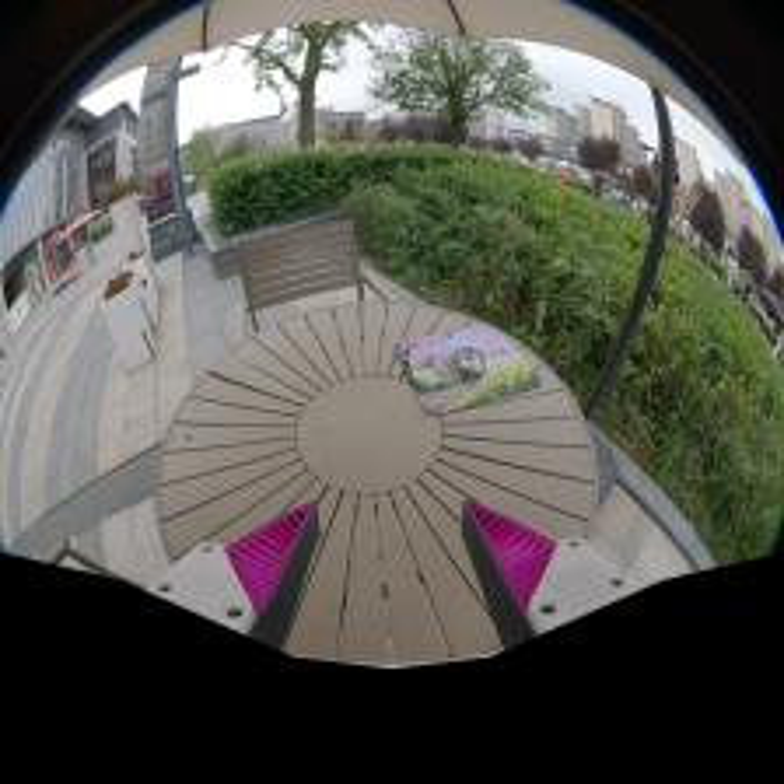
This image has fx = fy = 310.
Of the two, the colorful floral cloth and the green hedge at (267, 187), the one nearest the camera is the colorful floral cloth.
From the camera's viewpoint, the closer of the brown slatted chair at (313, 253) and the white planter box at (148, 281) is the brown slatted chair.
